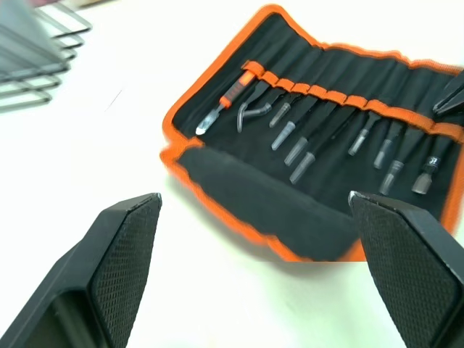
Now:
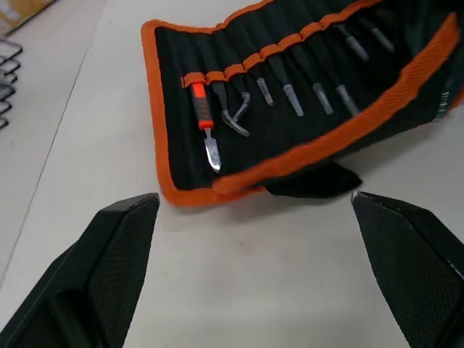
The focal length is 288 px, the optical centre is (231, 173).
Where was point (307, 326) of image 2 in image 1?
out of view
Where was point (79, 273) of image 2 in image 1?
on the gripper
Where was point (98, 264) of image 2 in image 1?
on the gripper
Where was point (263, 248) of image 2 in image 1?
out of view
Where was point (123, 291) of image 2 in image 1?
on the gripper
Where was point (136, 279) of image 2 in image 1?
on the gripper
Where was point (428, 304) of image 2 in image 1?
on the gripper
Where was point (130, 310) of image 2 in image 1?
on the gripper
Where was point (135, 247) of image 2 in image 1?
on the gripper
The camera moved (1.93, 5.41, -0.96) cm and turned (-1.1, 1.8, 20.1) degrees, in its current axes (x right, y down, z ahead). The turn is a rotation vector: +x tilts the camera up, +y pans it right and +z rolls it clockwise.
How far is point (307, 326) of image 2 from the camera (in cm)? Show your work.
Match in image 1: out of view, so can't triangulate
Estimated depth ≈ 11.5 cm
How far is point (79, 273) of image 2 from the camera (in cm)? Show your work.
Match in image 1: it moves with the camera, so can't triangulate
Estimated depth ≈ 5.8 cm
